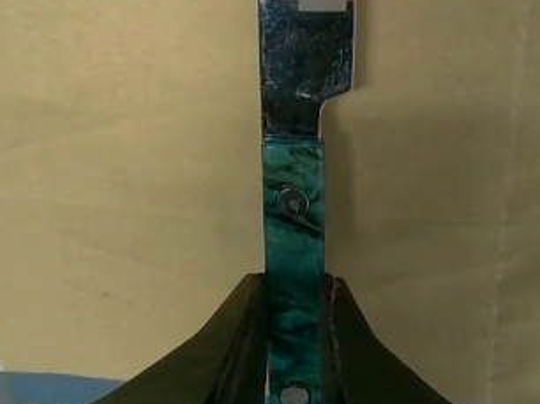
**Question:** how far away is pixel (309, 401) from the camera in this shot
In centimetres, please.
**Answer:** 14.7 cm.

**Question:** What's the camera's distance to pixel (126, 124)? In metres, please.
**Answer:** 0.154 m.

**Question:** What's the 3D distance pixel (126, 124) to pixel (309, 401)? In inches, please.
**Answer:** 2.8 in.

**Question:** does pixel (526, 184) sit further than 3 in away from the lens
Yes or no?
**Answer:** Yes.

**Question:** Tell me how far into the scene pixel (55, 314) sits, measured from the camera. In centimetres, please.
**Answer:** 18.0 cm.

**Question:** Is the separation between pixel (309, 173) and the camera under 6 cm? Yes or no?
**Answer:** No.

